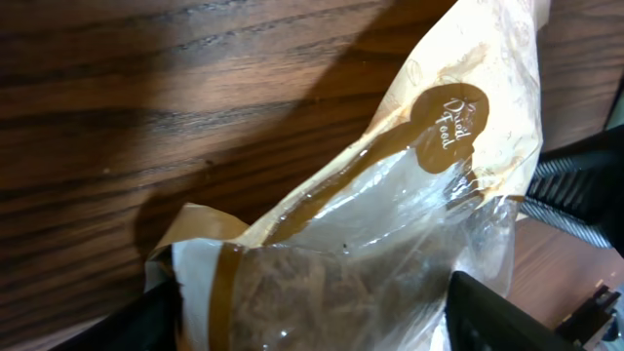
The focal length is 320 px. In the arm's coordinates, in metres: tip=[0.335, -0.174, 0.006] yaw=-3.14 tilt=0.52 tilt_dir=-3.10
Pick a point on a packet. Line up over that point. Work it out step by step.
Packet: at (322, 279)
Where the gripper would land: (309, 288)
Gap right in the image ≈ -0.001 m
Gap up in the image ≈ 0.009 m
Image right, in the arm's axes = (cos(yaw), sin(yaw)) = (cos(-3.14), sin(-3.14)) = (-1.000, -0.002)
Image up, in the arm's axes = (-sin(yaw), cos(yaw)) = (0.002, -1.000)
Move = gap right × image right + gap up × image up = -0.001 × (-1.000, -0.002) + 0.009 × (0.002, -1.000) = (0.001, -0.009) m
Goal = tip + move = (0.335, -0.174) + (0.001, -0.009) = (0.336, -0.183) m
Distance to move = √(0.001² + (-0.009)²) = 0.009 m
Lined up to begin with (within 0.02 m)? 0.009 < 0.02, so yes
